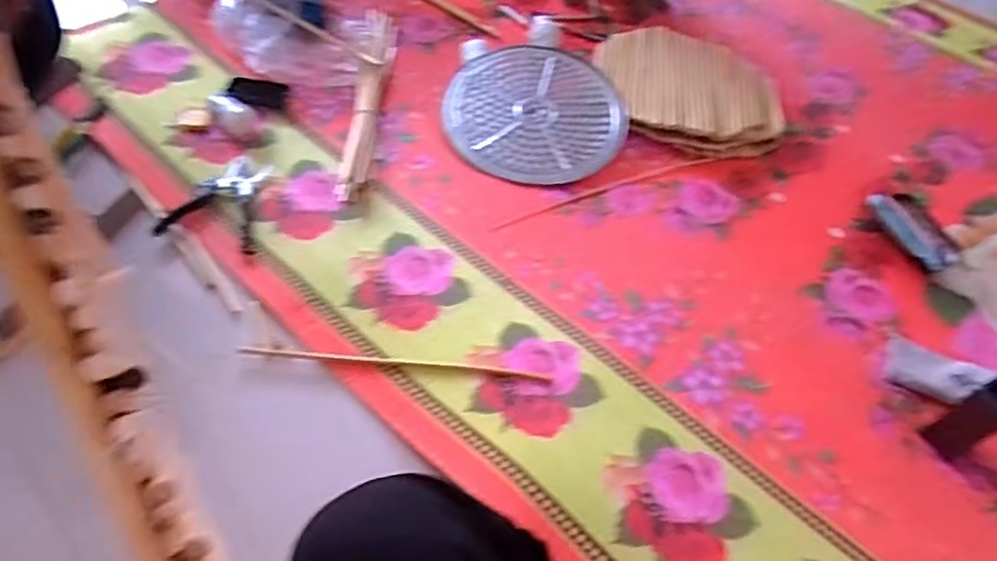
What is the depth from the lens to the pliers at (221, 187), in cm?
100.3
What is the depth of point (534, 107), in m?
1.187
